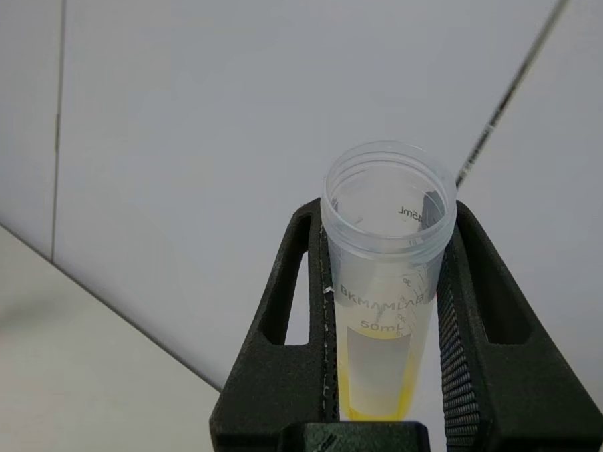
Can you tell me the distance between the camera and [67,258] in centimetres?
57.5

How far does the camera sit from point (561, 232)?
277 millimetres

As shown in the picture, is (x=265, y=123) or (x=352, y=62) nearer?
(x=352, y=62)

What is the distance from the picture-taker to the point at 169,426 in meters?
0.451

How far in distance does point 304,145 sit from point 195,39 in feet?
0.419

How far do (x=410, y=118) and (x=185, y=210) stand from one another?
0.803 ft

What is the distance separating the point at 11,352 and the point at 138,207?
0.635 feet

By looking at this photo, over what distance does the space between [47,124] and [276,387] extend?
0.503 m

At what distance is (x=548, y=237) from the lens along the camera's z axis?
0.926 ft

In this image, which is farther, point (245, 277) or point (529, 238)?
point (245, 277)

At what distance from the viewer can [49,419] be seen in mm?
425

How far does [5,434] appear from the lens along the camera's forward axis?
405 mm

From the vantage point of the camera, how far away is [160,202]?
0.457m

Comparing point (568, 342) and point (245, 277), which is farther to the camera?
point (245, 277)

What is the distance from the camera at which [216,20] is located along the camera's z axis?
0.353m

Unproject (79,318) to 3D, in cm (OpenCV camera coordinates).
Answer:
(-25.5, 10.7, 53.0)

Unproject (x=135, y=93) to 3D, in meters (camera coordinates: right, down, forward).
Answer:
(-0.153, -0.123, 0.423)
